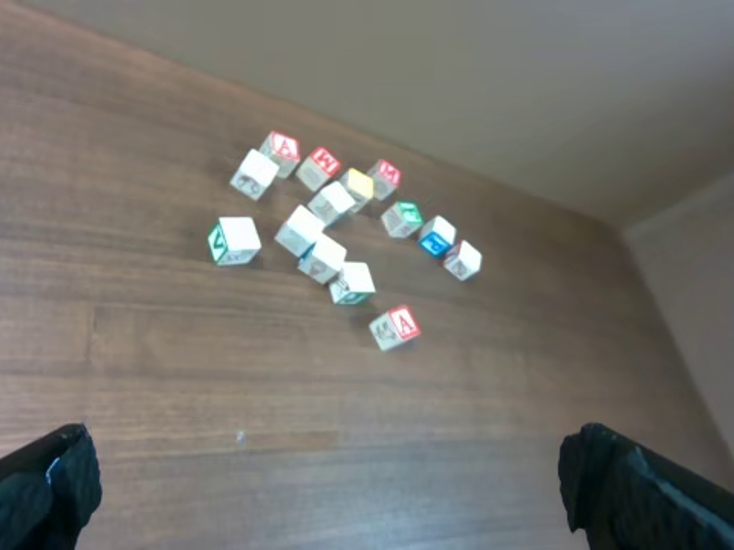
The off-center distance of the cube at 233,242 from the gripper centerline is 3.3 inches to the left.
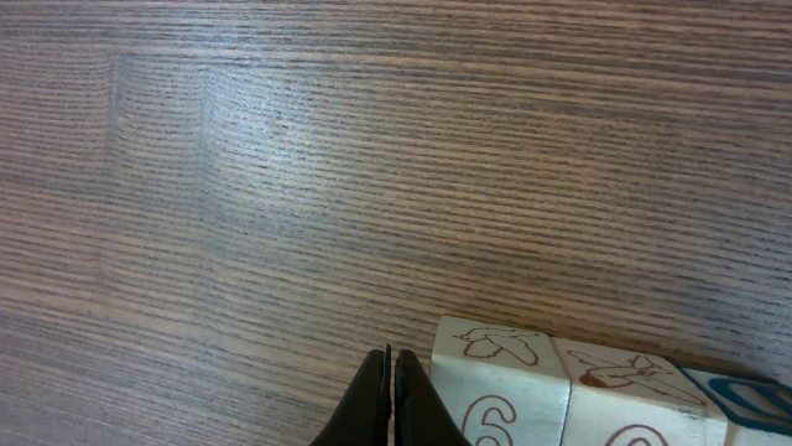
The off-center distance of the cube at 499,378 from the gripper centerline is 0.9 inches to the right.
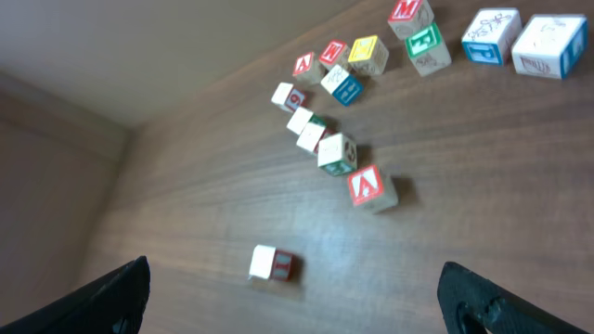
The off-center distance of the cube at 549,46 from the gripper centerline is 6.8 inches to the right.
